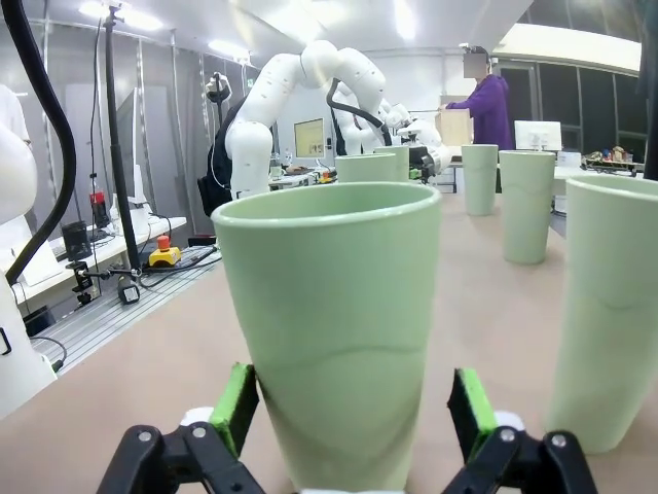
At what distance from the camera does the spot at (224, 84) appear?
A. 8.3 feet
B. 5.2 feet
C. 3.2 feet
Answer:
A
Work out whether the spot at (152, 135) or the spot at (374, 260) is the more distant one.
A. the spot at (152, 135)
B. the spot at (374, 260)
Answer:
A
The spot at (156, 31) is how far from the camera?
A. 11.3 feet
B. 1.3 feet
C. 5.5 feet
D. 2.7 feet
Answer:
A
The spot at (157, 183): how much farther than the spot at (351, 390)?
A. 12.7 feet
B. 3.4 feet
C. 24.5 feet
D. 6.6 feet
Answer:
A
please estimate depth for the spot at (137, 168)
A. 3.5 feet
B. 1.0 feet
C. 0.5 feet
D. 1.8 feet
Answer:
A
